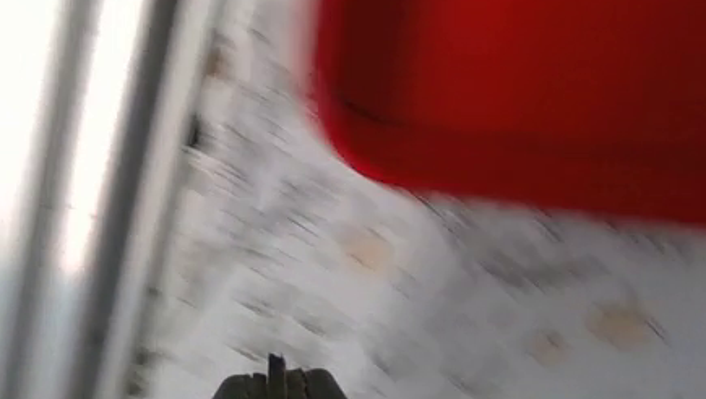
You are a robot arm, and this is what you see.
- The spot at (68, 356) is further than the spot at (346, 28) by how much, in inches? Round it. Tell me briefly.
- About 1 inch further away.
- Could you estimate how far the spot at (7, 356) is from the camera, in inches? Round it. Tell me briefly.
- Maybe 7 inches.
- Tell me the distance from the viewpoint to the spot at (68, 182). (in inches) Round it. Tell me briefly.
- Approximately 7 inches.
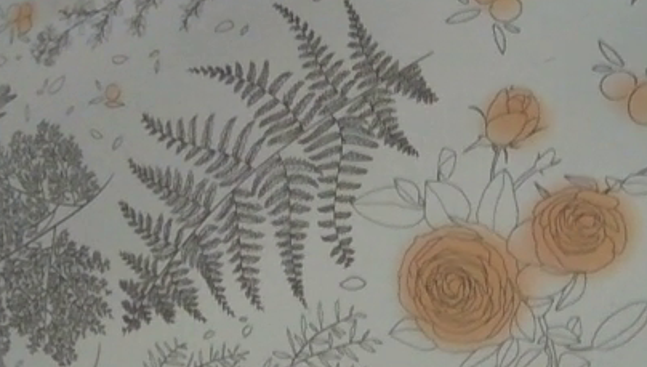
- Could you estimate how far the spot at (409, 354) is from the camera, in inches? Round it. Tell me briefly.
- Maybe 9 inches.
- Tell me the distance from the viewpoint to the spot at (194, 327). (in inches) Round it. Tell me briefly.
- Approximately 11 inches.
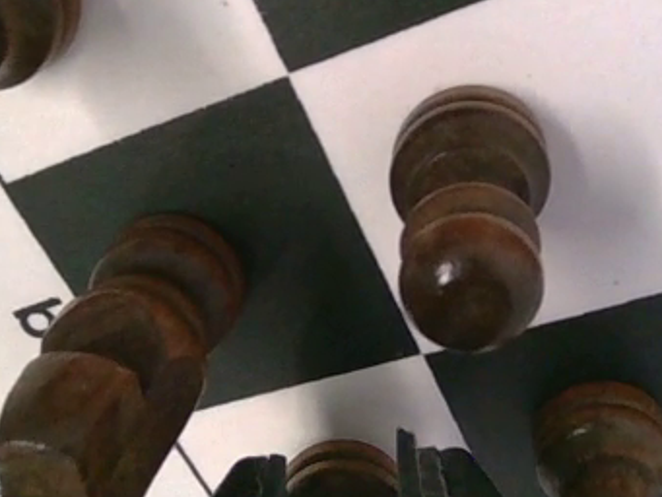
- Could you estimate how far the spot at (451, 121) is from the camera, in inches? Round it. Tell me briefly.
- Maybe 3 inches.
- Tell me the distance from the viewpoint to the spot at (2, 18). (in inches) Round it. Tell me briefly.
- Approximately 3 inches.
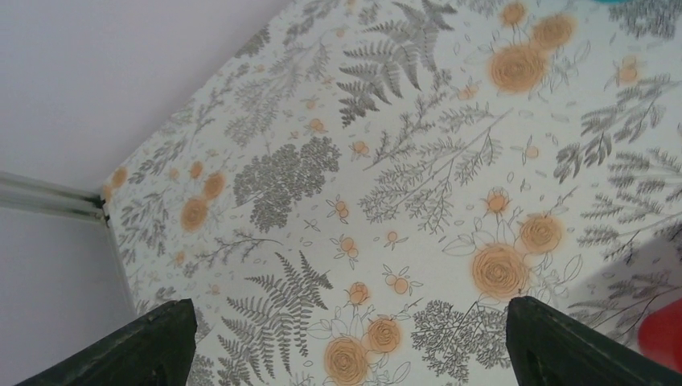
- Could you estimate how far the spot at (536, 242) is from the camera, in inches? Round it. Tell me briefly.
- Maybe 10 inches.
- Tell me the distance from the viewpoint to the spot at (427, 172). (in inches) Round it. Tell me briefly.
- Approximately 12 inches.
